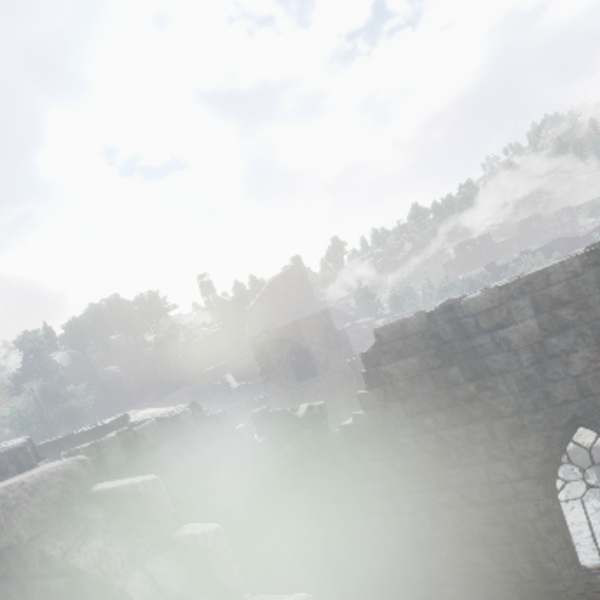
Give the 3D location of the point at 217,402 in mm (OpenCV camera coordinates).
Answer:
(-10874, 13531, 70031)

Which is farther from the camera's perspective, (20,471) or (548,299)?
(548,299)

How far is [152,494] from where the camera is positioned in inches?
123

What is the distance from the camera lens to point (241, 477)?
34.2 feet

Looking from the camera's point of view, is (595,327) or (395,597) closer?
(595,327)

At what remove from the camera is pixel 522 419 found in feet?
36.1

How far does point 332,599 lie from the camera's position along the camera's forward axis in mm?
11729

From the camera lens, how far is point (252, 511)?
1029cm

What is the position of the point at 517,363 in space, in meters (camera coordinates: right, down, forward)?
(3.93, 1.31, 11.01)

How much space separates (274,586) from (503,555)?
15.3 ft

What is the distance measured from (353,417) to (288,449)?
1.59 m

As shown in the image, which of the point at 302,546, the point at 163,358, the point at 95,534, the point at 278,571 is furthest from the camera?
the point at 163,358

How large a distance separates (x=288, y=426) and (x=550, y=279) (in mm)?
5956

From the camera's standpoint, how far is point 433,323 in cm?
1158

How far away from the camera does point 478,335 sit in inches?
443

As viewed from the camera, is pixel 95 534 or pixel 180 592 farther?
pixel 95 534

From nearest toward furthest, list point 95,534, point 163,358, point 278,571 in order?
point 95,534, point 278,571, point 163,358

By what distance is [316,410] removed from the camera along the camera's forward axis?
13348 mm

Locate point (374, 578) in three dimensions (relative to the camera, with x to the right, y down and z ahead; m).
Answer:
(1.67, 6.41, 12.27)

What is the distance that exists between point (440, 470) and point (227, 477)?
4529 millimetres

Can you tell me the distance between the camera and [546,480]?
1092 cm

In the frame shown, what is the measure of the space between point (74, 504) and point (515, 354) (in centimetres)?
941

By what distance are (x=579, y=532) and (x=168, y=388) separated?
59.1 metres
